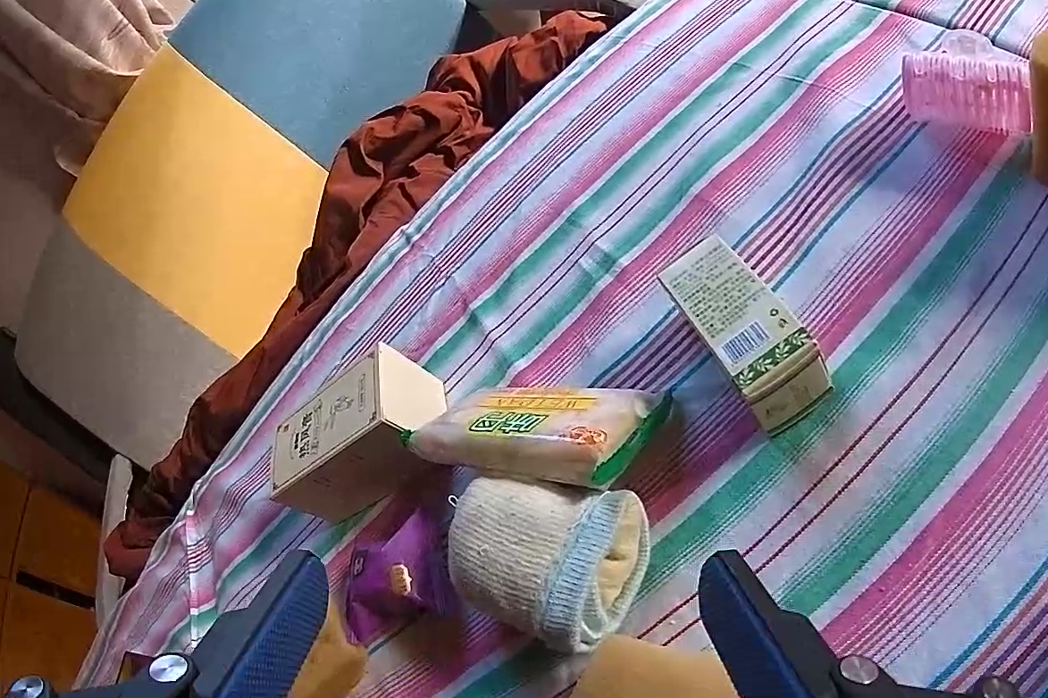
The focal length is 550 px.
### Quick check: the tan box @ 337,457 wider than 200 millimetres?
No.

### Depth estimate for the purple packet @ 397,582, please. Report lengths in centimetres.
22.3

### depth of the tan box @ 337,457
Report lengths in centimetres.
26.0

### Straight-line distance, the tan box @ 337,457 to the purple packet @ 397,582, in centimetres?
7.3

